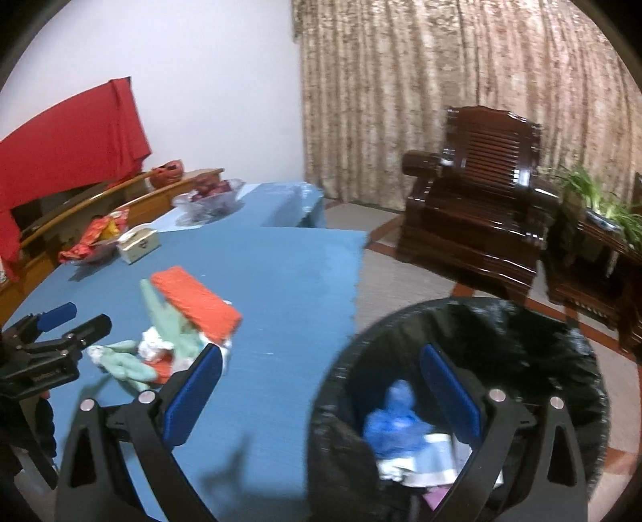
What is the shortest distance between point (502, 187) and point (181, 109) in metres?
2.357

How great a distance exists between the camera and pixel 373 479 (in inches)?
5.44

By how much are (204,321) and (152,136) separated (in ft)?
5.867

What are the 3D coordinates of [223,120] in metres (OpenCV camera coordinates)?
(-0.824, -1.290, 1.671)

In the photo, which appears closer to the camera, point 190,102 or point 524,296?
point 524,296

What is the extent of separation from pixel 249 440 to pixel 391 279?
3.827 feet

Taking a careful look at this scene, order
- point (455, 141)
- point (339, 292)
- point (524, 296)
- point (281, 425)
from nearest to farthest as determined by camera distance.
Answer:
point (281, 425) → point (339, 292) → point (524, 296) → point (455, 141)

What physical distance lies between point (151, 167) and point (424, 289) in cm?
195.9

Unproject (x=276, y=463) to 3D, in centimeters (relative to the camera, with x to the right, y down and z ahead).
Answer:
(-4.0, 17.3, 17.3)

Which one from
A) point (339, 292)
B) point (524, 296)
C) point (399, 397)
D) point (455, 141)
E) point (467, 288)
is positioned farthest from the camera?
point (455, 141)

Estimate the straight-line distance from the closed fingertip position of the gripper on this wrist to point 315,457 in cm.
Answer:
10.7

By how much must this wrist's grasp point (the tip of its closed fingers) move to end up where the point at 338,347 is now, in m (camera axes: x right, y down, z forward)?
(0.020, 0.055, 0.164)

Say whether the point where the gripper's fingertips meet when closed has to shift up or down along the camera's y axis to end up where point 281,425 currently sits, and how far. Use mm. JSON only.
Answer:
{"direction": "down", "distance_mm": 114}

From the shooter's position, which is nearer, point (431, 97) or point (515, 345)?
point (515, 345)

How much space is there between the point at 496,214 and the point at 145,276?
1.547 m

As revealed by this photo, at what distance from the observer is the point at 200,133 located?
156.9 cm

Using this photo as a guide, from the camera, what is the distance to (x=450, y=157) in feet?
4.594

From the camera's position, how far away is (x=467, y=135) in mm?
1285

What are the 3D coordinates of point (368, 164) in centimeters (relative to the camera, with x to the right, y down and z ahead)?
(44.6, -102.9, 213.9)

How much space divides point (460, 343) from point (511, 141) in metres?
1.654

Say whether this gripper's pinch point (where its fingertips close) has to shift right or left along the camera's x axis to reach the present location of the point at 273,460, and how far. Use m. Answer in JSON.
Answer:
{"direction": "left", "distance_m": 0.045}

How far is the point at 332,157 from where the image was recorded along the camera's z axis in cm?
233.0

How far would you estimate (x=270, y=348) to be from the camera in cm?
29.7

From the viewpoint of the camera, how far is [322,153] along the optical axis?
2.390 metres

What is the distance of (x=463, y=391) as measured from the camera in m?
0.068

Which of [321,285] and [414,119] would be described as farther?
[414,119]

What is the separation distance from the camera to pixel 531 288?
87.4cm
